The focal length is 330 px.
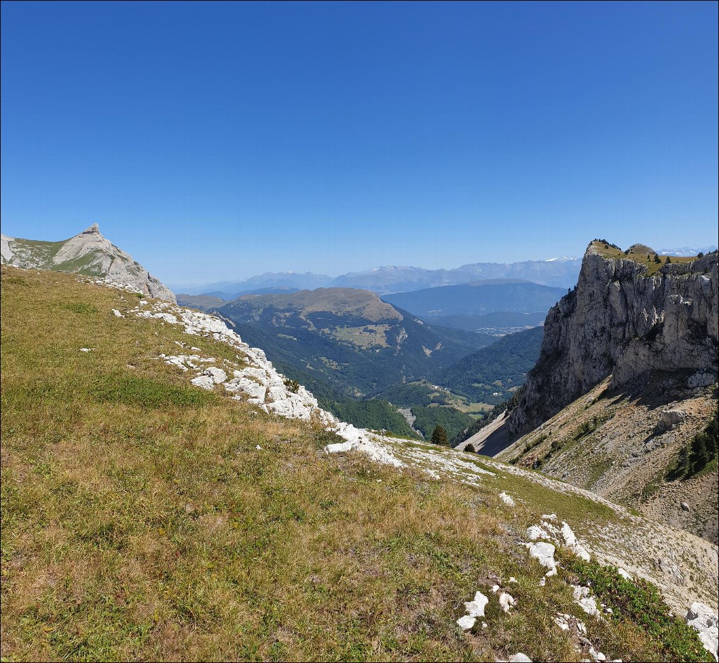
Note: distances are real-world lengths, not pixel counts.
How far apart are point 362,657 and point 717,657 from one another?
11.6 metres

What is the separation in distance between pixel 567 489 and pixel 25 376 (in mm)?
41609

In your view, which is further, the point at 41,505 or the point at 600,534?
the point at 600,534

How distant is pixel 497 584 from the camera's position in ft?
33.4

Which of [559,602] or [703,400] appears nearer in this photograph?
[559,602]

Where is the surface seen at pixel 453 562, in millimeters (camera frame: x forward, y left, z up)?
(10820, -3042, -7487)

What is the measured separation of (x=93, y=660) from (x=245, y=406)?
1413cm

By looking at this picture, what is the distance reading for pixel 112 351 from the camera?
23.4m

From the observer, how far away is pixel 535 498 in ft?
82.6

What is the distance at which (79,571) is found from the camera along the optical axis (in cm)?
858

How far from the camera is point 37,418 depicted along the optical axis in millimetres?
14906

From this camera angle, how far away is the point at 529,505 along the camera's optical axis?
21656 millimetres

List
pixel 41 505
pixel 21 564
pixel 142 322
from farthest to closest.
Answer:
pixel 142 322 > pixel 41 505 > pixel 21 564

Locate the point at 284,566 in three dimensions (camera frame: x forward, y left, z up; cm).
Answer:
(962, 217, -677)

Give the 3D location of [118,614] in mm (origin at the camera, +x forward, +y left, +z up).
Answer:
(7746, 5604, -6556)

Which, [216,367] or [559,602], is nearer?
[559,602]

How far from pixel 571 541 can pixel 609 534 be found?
12853 millimetres

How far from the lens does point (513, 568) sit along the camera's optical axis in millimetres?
10961

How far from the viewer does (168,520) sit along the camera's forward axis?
10656 millimetres

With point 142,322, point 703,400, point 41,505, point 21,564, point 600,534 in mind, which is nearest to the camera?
point 21,564

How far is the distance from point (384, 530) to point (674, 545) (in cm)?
2887

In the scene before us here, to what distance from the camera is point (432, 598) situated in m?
9.41

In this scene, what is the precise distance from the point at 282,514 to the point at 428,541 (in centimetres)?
524
